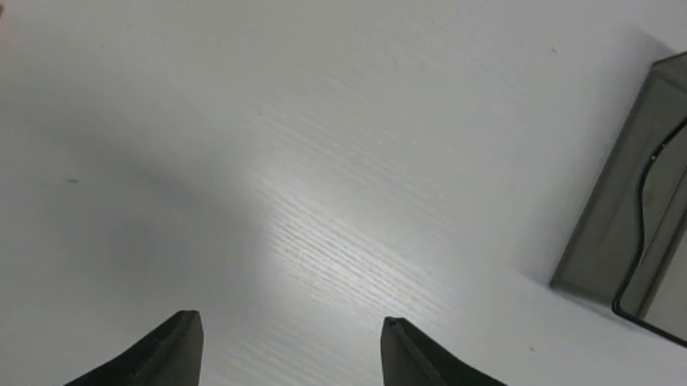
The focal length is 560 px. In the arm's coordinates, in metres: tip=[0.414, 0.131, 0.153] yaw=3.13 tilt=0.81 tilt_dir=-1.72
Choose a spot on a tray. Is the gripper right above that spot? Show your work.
Tray: pixel (672, 214)
Going straight down, the gripper lands at: (248, 272)
Offset right in the picture ~ 0.267 m
Offset up in the picture ~ 0.031 m
Picture right, in the arm's axes = (cos(yaw), sin(yaw)) = (cos(3.13), sin(3.13)) = (-1.000, 0.012)
Picture up, in the arm's axes = (-sin(yaw), cos(yaw)) = (-0.012, -1.000)
Move = offset right * picture right + offset up * picture up = 0.267 * (-1.000, 0.012) + 0.031 * (-0.012, -1.000) = (-0.267, -0.028) m
Target = tip + move = (0.414, 0.131) + (-0.267, -0.028) = (0.147, 0.103) m
Distance to move = sqrt((-0.267)**2 + (-0.028)**2) = 0.268 m
Lined up (within 0.02 m)? 0.268 >= 0.02, so no
